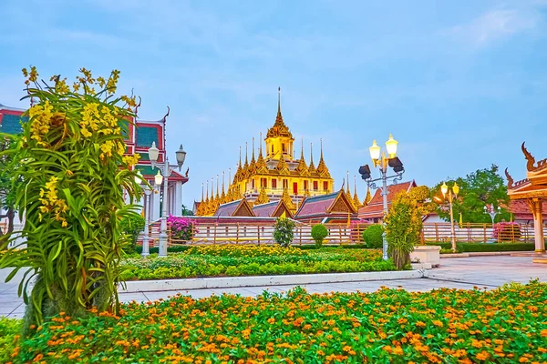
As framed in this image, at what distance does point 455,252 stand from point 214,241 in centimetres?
1340

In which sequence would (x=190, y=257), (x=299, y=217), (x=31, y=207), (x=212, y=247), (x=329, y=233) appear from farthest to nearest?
(x=299, y=217) → (x=329, y=233) → (x=212, y=247) → (x=190, y=257) → (x=31, y=207)

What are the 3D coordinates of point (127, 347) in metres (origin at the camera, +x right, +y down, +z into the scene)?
(-1.17, 1.32, 3.41)

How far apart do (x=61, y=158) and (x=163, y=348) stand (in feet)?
6.58

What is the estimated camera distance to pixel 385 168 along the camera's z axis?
12.8 metres

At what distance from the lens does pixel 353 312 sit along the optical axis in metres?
4.78

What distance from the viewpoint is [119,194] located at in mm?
4242

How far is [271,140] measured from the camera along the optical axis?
73.6 m

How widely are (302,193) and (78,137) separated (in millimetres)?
66116

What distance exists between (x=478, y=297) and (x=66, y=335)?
16.3 feet

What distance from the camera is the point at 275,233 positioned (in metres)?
20.0

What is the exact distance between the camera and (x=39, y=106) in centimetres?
402

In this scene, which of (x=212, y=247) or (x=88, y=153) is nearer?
(x=88, y=153)

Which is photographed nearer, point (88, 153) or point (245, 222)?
point (88, 153)

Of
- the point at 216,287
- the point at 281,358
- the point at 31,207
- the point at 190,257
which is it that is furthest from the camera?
the point at 190,257

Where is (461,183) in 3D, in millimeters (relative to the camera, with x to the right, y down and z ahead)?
(16324, 119, 37125)

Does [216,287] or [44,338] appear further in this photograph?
[216,287]

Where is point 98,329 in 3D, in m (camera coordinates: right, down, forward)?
(-1.49, 1.26, 3.65)

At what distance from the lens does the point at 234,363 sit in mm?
3152

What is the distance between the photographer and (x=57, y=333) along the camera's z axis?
3.54m

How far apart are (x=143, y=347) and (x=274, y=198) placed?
6240 centimetres

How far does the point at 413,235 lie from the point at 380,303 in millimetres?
7130

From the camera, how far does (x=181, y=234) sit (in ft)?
77.6
